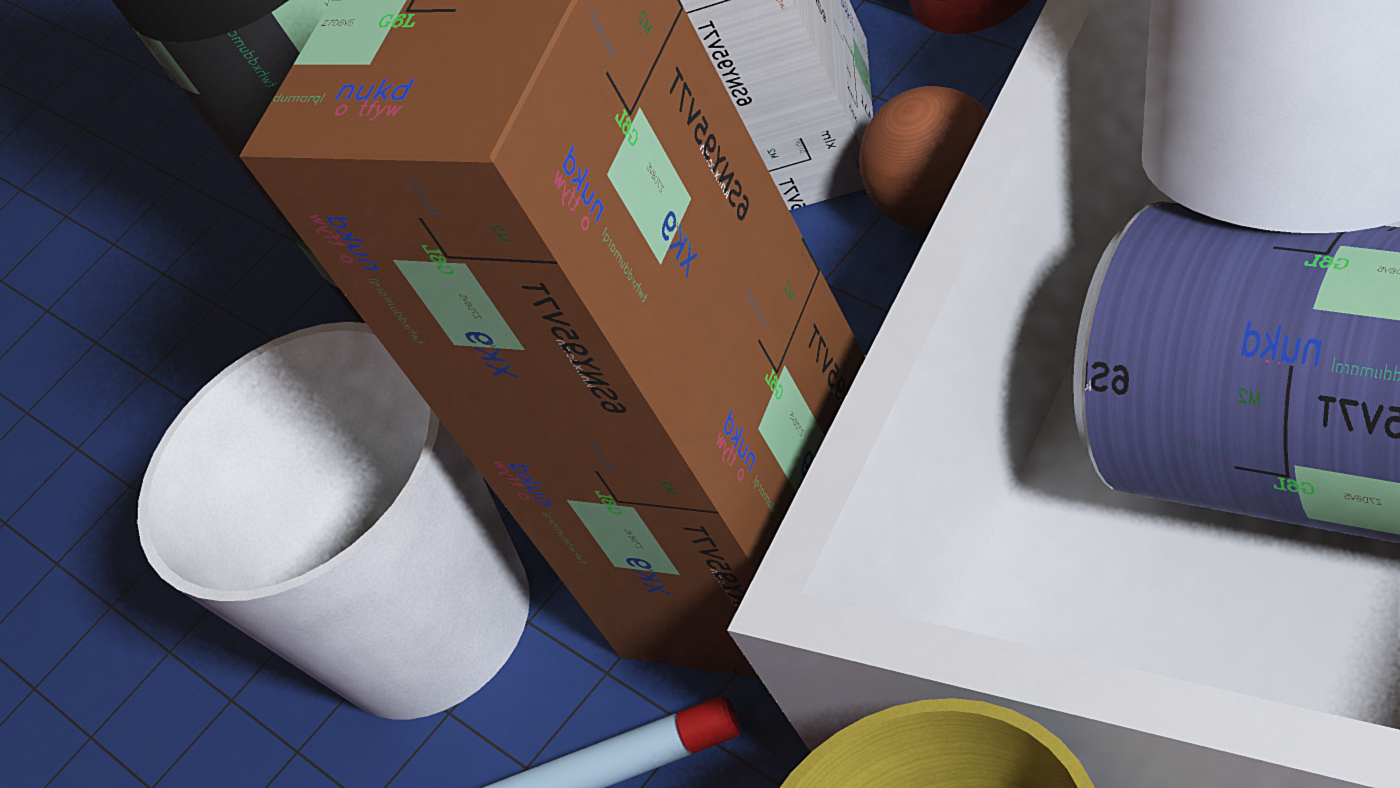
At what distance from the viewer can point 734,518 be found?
1.810 ft

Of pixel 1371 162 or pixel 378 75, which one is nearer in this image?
pixel 378 75

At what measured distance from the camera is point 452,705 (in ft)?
2.130

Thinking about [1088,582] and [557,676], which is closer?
[1088,582]

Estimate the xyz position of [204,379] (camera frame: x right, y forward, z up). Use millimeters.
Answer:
(-167, 777, 5)

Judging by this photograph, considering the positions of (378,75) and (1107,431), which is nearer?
(378,75)

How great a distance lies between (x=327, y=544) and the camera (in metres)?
0.675

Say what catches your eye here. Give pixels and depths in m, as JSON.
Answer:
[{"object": "cup", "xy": [309, 495], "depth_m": 0.667}]

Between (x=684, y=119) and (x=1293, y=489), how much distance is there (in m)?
0.165

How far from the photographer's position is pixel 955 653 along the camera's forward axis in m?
0.506

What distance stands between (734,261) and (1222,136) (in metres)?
0.117

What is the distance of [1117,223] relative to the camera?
2.132 ft

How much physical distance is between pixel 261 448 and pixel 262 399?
1.5cm

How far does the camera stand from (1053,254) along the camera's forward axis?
618 mm

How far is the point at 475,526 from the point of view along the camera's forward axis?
0.621 metres

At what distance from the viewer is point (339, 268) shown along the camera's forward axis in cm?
51.3

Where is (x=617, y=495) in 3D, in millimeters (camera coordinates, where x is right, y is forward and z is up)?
(-20, 556, -24)

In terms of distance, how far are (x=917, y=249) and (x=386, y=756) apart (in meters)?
0.215
